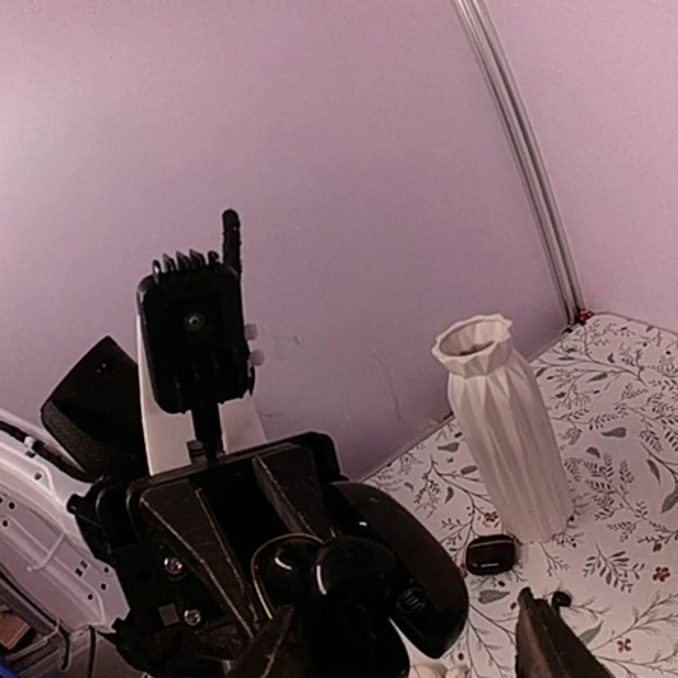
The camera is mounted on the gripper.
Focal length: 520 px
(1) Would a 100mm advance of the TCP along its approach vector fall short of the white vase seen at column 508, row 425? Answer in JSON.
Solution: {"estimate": true}
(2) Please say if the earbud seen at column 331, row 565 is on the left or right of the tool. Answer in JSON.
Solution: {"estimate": "left"}
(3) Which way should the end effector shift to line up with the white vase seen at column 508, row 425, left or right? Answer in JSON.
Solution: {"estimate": "right"}
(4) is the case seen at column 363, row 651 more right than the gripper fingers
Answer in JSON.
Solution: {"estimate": false}
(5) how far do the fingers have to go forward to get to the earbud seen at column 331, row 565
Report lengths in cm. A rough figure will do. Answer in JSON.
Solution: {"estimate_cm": 1}
